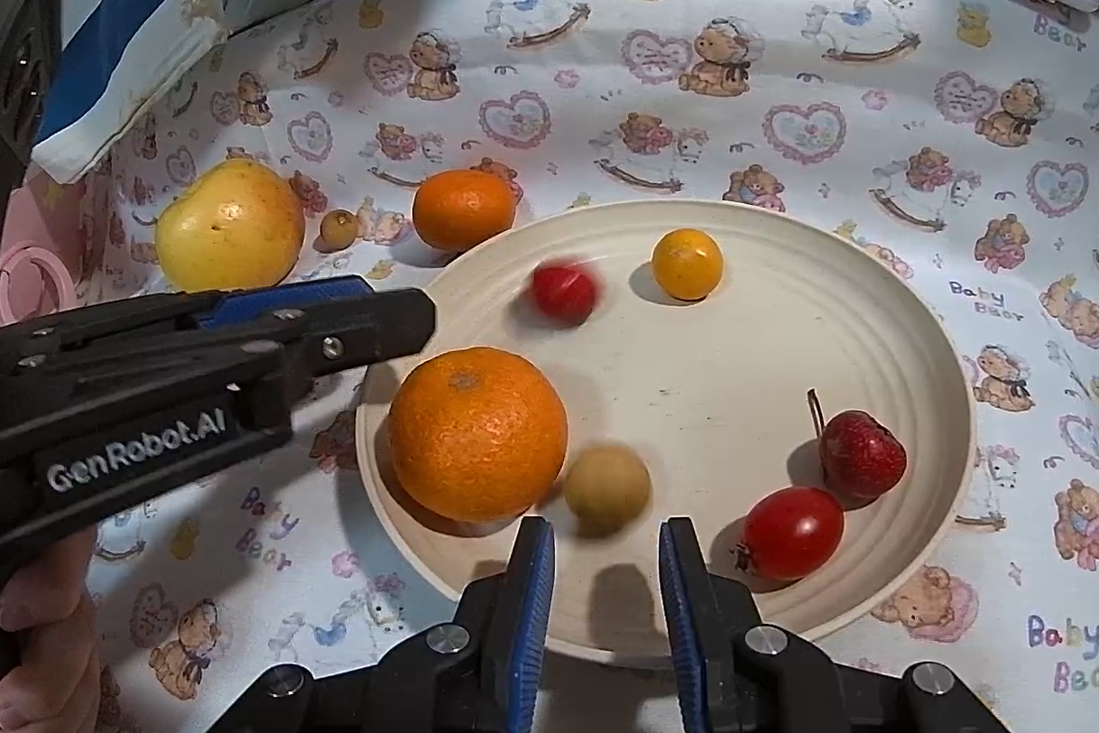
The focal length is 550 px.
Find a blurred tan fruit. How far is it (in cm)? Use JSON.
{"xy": [606, 491], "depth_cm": 14.2}
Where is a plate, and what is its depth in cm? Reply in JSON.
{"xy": [921, 342], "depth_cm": 17.2}
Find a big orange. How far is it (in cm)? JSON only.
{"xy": [476, 432], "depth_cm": 13.1}
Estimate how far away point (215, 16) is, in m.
0.158
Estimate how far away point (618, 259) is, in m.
0.235
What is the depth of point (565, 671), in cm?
12.7
